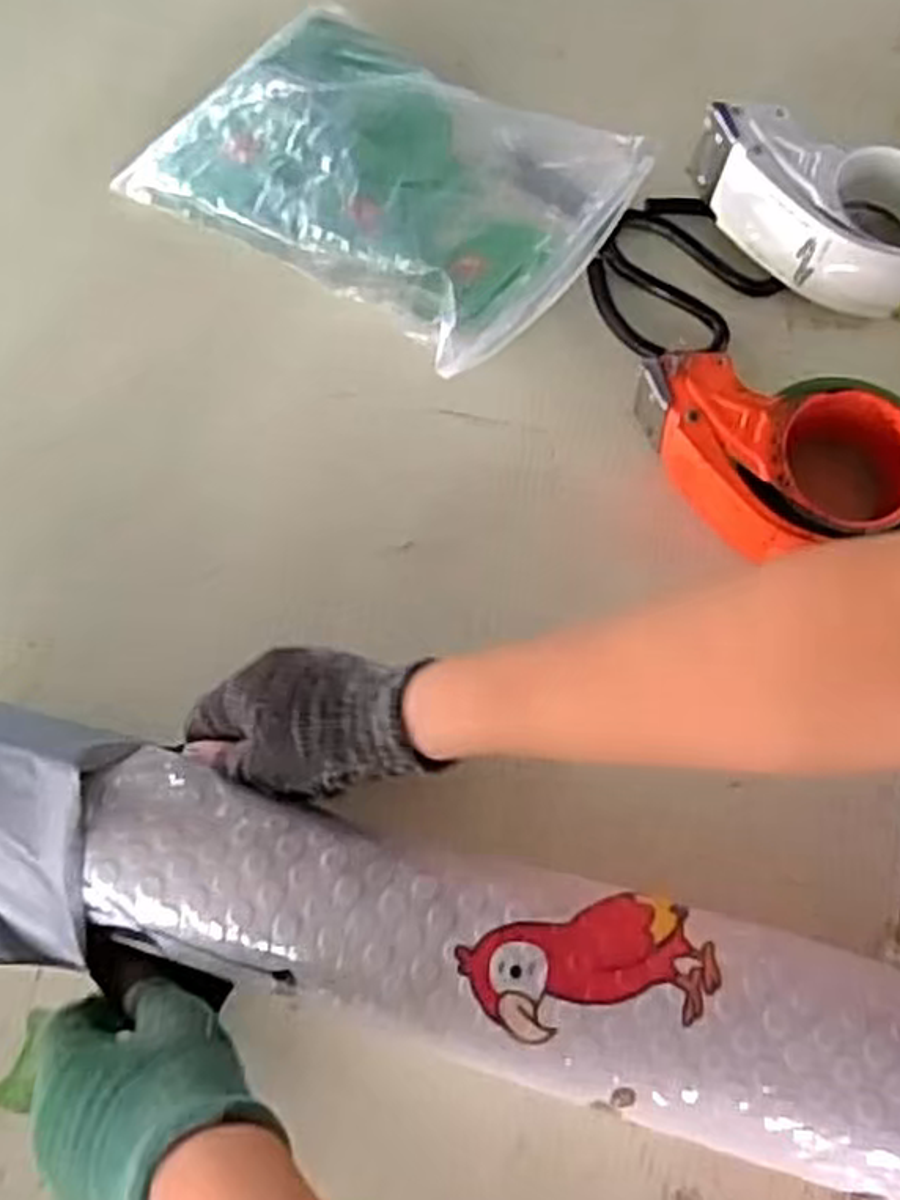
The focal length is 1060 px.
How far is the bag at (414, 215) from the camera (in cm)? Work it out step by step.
Opposite edges: (223, 79), (578, 277)
True size: about 25.4 cm
Apparent size = sqrt((578 - 223)^2 + (277 - 79)^2) = 406 px
Depth = focal length * true size / apparent size = 1060 * 25.4 / 406 = 66.3 cm
